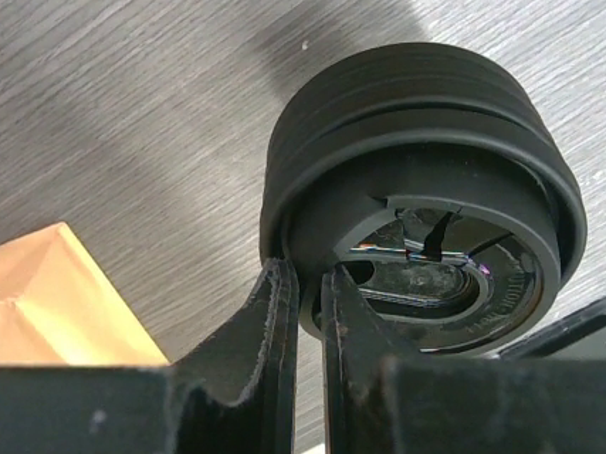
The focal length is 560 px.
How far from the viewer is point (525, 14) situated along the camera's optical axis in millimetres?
219

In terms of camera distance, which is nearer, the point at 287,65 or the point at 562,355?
the point at 287,65

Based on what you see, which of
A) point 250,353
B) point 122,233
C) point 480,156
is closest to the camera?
point 250,353

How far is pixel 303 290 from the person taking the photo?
14.0cm

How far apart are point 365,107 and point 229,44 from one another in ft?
0.326

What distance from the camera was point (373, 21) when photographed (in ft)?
0.704

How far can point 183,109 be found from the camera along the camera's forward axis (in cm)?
22.6

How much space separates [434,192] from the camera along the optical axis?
0.123 meters

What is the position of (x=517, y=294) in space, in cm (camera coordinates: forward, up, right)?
(14.6, -1.8, 5.7)

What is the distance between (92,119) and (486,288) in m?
0.166

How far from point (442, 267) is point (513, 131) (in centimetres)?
4.0

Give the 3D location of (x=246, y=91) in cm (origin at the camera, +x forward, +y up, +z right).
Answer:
(22.5, 5.5, -2.3)

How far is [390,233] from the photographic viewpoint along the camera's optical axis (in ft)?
0.447

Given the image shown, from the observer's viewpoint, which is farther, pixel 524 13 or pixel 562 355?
pixel 562 355

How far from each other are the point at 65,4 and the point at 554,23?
0.191 metres

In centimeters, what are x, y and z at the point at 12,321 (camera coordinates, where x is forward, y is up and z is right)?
(19.8, -3.3, -10.2)

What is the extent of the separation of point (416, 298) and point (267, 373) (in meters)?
0.088

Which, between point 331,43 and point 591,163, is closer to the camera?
point 331,43

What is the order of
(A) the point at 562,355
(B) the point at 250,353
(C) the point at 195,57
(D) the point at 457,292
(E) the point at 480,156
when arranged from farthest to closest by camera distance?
1. (A) the point at 562,355
2. (C) the point at 195,57
3. (D) the point at 457,292
4. (E) the point at 480,156
5. (B) the point at 250,353

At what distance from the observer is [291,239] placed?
14.4 centimetres

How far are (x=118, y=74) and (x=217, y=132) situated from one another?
0.147ft

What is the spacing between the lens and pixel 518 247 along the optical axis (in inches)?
5.27

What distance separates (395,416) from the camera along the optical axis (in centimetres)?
3.4
